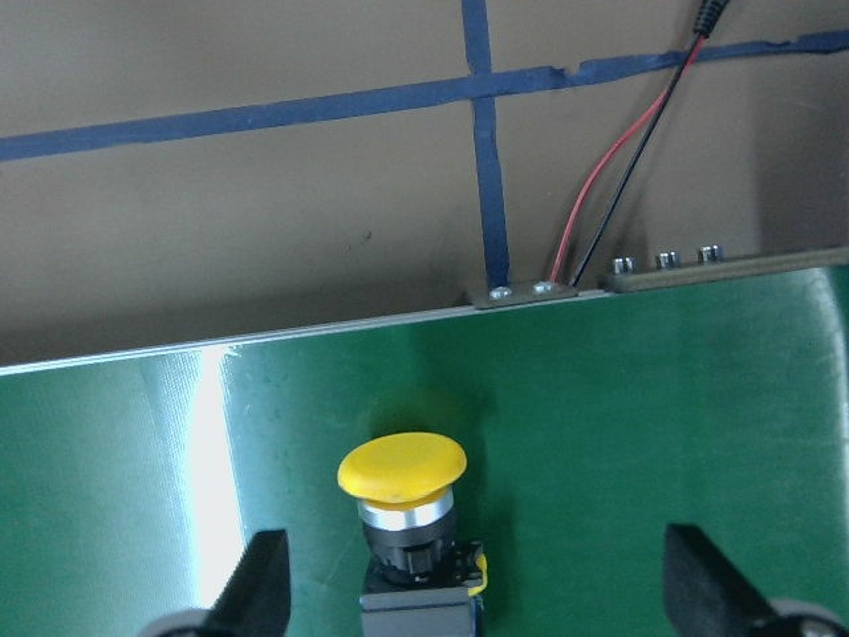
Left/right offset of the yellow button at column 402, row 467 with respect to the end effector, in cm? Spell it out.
two centimetres to the left
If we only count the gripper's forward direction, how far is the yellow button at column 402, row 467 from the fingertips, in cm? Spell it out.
three centimetres
